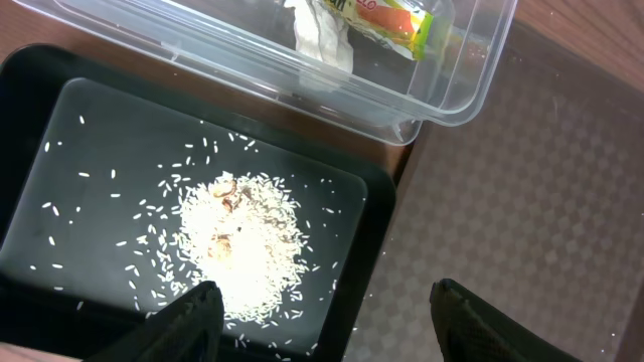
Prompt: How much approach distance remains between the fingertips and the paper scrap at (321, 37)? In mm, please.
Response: 188 millimeters

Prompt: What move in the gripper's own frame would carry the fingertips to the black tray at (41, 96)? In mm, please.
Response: 200 millimeters left / 26 millimeters up / 162 millimeters forward

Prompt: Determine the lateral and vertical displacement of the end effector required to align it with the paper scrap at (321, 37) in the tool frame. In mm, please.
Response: 2 millimeters left / 62 millimeters up

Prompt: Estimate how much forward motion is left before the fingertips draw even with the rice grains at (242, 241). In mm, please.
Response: 140 millimeters

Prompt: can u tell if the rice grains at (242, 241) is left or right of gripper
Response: Left

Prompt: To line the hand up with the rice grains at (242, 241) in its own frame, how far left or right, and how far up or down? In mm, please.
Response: 65 millimeters left / 84 millimeters down

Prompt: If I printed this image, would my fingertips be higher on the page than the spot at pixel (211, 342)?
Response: Yes

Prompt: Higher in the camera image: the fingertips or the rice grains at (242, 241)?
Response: The rice grains at (242, 241)

